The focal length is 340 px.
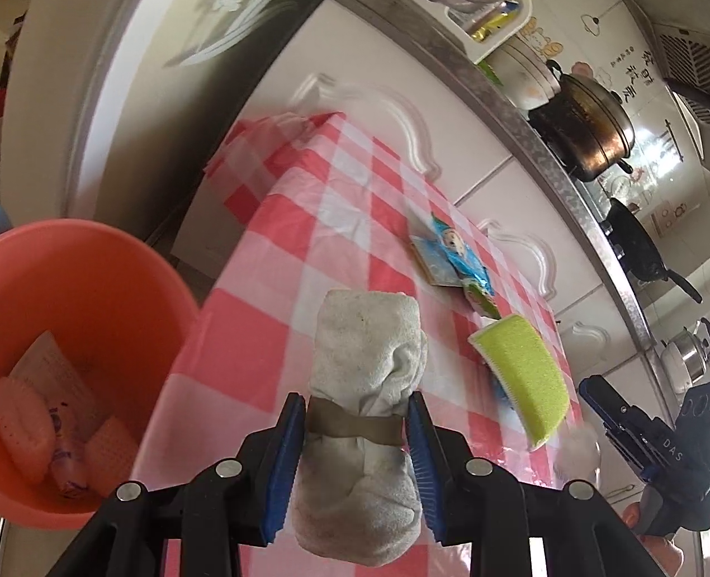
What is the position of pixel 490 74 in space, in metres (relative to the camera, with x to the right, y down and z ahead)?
(0.208, -0.341, 0.433)

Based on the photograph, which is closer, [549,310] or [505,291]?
[505,291]

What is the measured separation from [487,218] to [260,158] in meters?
0.42

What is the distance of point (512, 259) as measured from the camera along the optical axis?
0.66 meters

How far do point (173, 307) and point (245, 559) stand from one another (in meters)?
0.19

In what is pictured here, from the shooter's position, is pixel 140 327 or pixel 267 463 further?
pixel 140 327

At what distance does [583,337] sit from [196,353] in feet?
3.14

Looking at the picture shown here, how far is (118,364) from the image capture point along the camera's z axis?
29.4 cm

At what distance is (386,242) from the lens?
33.1 centimetres

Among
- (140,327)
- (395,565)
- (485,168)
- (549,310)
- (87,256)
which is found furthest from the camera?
(549,310)

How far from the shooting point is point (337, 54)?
0.44m

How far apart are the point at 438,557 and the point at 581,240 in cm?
66.1

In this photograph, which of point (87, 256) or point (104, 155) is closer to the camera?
point (87, 256)

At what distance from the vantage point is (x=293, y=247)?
23.8 cm

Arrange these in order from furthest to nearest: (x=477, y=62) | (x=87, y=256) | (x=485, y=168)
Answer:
(x=485, y=168) → (x=477, y=62) → (x=87, y=256)

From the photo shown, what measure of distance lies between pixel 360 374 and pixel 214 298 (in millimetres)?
106

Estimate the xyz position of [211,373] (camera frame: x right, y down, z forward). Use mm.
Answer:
(-67, 39, 148)

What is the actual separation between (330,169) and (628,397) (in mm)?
1070

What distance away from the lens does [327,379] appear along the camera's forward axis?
0.10 metres

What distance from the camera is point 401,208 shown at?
40.7 centimetres

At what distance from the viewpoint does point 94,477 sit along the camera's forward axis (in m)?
0.22

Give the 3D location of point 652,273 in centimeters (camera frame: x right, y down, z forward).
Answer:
(88.5, -6.9, 74.1)

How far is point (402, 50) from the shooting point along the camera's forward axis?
42.6 cm
